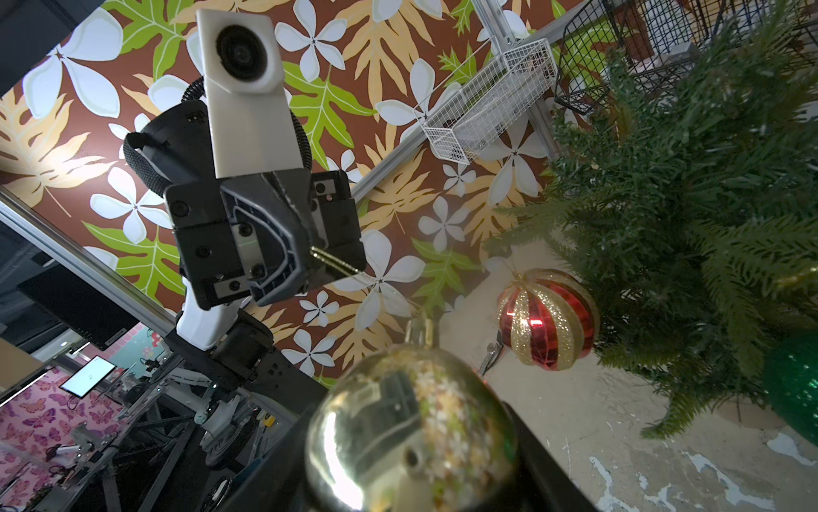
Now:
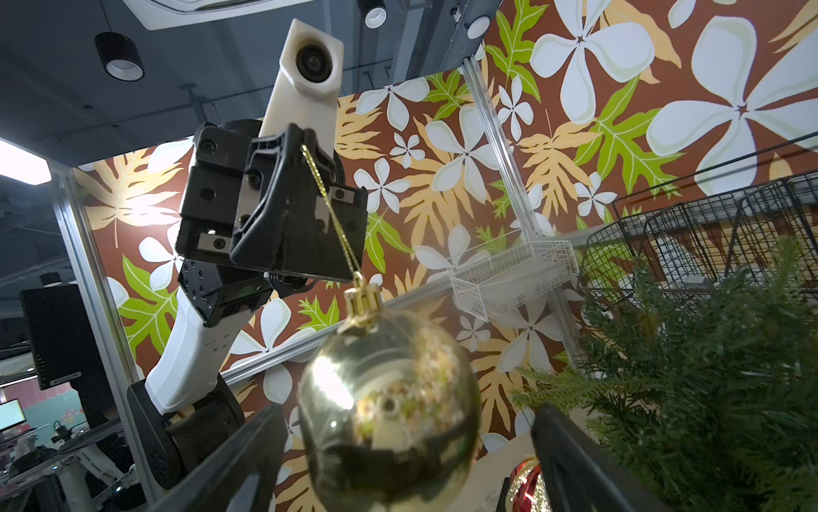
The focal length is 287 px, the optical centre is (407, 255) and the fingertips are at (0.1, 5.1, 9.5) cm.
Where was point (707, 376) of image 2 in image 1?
[672, 165]
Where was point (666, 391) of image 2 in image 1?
[630, 193]
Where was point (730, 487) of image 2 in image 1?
[680, 254]
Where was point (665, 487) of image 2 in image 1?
[624, 274]
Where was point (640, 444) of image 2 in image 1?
[602, 249]
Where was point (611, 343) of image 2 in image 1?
[582, 156]
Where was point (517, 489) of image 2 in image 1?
[501, 310]
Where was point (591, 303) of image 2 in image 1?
[564, 117]
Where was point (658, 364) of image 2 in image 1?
[627, 165]
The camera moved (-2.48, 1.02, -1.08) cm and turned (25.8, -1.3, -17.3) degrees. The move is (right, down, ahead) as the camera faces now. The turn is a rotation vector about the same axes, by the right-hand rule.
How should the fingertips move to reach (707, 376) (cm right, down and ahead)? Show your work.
Match in image 1: (672, 165)
Lens distortion: small
Without the rotation = (672, 165) rotated by (-25.8, 1.3, 17.3) degrees = (687, 383)
Shift in x = 687 − 707 = -20 px
Pixels from centre = 687 − 407 = 280 px
Depth = (focal length × move right − pixels from centre × move ahead) ÷ shift = (287 × (-2.48) − 280 × (-1.08)) ÷ (-20) = (-711.76 − (-302.4)) ÷ (-20) = -409.36 ÷ (-20) = 20.5 cm
Right of the camera ≈ 21.5 cm
Down from the camera ≈ 8.1 cm
Offset = (right, down, depth) − fingertips = (21.5, 8.1, 20.5) − (0.1, 5.1, 9.5) = (21.4, 3.0, 11.0) cm
Would closing now pinch that exact spot? no
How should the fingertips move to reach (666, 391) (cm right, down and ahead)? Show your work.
Match in image 1: (630, 193)
Lens distortion: small
Without the rotation = (630, 193) rotated by (-25.8, 1.3, 17.3) degrees = (643, 400)
Shift in x = 643 − 666 = -23 px
Pixels from centre = 643 − 407 = 236 px
Depth = (focal length × move right − pixels from centre × move ahead) ÷ shift = (287 × (-2.48) − 236 × (-1.08)) ÷ (-23) = (-711.76 − (-254.88)) ÷ (-23) = -456.88 ÷ (-23) = 19.9 cm
Right of the camera ≈ 18.0 cm
Down from the camera ≈ 8.9 cm
Offset = (right, down, depth) − fingertips = (18.0, 8.9, 19.9) − (0.1, 5.1, 9.5) = (17.9, 3.8, 10.4) cm
Would closing now pinch that exact spot? no
